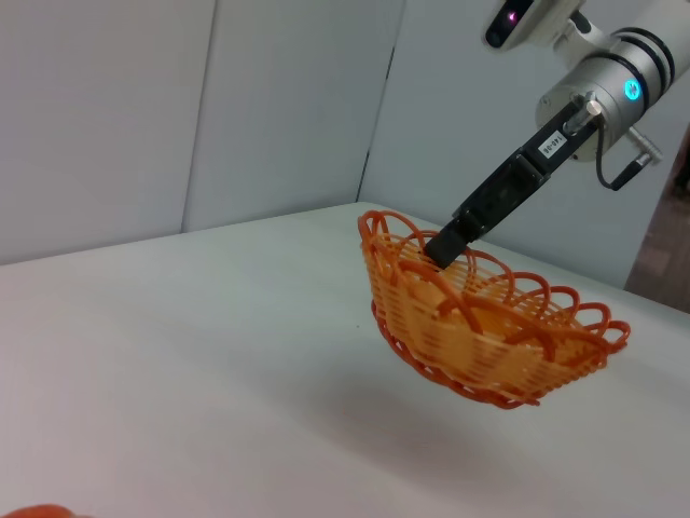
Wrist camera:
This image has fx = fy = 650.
Q: What's the distance to the spot at pixel <328, 411> from the camera position? (in mm)
A: Approx. 390 mm.
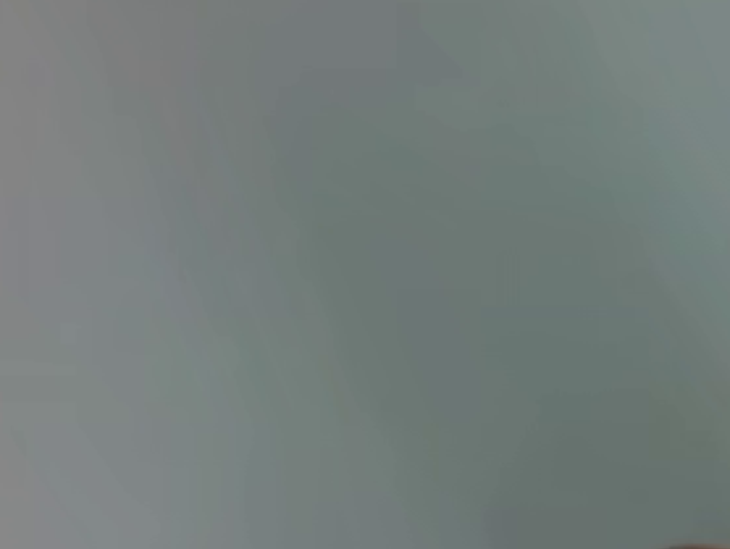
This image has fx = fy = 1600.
Q: What's the distance to the spot at pixel <9, 471> from the camera position? (in mm)
A: Approx. 279 mm.
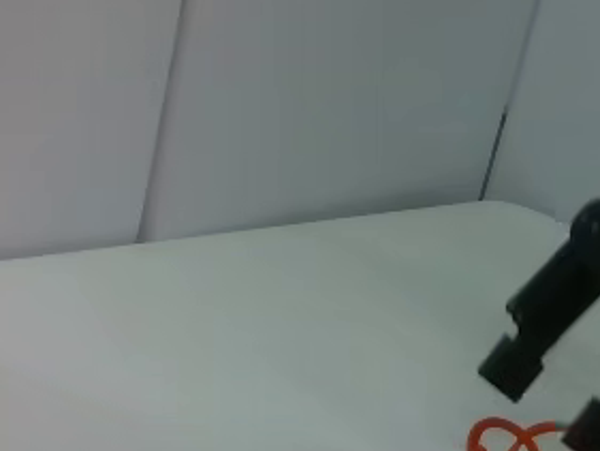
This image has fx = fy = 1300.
Q: What's the distance to the spot at pixel <263, 328> from the camera position? (in mm)
A: Approx. 581 mm.
